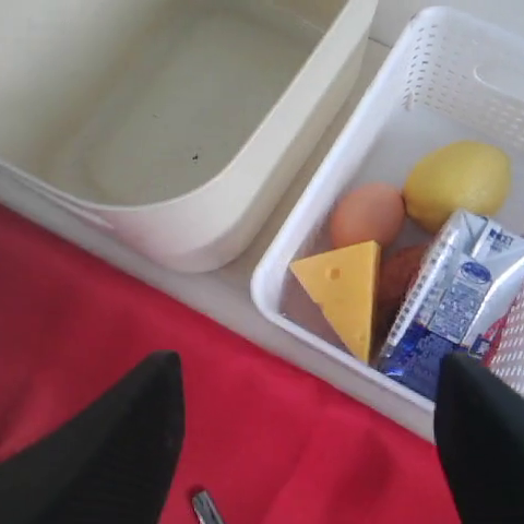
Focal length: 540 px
With x set to the egg at x=367, y=213's center column, would img[:, x:] contain the lemon's center?
Answer: yes
For the lemon to switch to the other side of the gripper, must it move right or left in the camera's view?
Answer: left
